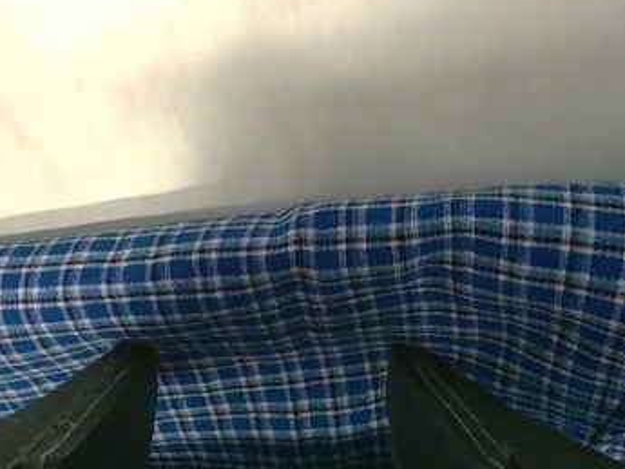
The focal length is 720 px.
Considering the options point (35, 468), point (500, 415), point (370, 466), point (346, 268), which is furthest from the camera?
point (370, 466)

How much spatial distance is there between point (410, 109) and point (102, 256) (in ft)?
0.209

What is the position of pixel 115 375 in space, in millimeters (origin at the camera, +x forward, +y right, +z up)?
(119, -34, -24)

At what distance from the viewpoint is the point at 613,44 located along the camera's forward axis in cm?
11.9

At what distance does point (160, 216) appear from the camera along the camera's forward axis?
141 millimetres

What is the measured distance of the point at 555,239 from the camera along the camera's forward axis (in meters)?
0.123

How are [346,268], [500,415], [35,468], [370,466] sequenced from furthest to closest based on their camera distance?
[370,466] > [346,268] > [500,415] > [35,468]

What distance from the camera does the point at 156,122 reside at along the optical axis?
0.133 metres

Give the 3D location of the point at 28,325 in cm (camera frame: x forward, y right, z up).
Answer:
(14.0, -5.8, -1.8)

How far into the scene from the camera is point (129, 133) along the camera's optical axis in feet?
0.440

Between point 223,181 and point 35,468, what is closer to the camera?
point 35,468

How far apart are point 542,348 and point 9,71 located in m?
0.112

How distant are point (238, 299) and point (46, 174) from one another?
0.047 m

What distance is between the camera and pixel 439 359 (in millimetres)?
133

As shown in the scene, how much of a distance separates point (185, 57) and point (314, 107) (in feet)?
0.081

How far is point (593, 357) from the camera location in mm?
130

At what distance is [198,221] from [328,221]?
0.027 meters

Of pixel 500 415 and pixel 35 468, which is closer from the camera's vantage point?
pixel 35 468

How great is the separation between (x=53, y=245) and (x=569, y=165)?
0.099 meters

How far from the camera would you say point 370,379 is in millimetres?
145

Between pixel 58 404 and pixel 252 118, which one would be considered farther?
pixel 252 118

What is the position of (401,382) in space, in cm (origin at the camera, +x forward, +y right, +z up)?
(13.1, 1.6, -2.7)

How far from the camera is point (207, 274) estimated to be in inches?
5.13
